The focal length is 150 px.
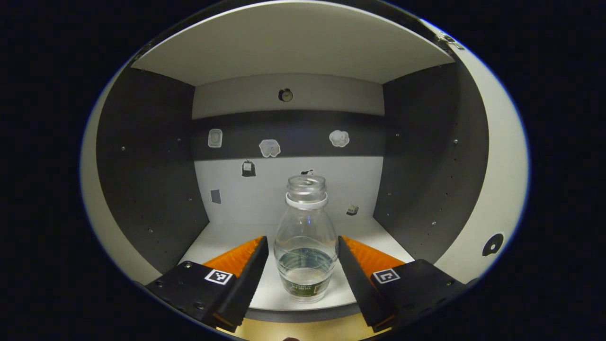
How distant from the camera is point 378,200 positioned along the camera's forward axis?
0.362m

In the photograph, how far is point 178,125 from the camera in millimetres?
228

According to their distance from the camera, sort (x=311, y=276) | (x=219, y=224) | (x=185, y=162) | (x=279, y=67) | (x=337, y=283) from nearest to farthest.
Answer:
(x=311, y=276), (x=337, y=283), (x=279, y=67), (x=185, y=162), (x=219, y=224)

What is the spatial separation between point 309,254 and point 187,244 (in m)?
0.300

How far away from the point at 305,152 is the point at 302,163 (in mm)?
26

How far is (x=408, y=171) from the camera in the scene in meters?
0.248

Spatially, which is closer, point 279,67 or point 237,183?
point 279,67

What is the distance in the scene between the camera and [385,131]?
1.054ft

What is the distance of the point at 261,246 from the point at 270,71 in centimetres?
35.5

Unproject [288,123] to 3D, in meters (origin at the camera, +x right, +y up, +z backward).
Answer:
(-0.029, 0.119, -0.303)

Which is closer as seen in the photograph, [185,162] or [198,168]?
[185,162]

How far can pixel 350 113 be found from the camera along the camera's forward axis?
305mm

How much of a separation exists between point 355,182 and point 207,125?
384 mm

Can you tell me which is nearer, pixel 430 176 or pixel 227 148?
pixel 430 176

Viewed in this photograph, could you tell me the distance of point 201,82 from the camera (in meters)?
0.238

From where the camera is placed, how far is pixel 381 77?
0.817 feet

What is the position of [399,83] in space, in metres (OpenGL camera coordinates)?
(0.215, 0.226, -0.223)

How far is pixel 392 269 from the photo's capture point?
0.231ft

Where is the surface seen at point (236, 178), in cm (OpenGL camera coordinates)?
(-15.3, -1.2, -32.9)

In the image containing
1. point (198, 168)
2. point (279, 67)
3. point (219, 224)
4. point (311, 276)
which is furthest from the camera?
point (219, 224)

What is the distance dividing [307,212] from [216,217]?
0.347 meters

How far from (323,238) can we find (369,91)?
1.202 ft

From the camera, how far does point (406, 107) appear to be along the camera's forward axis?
0.226 meters
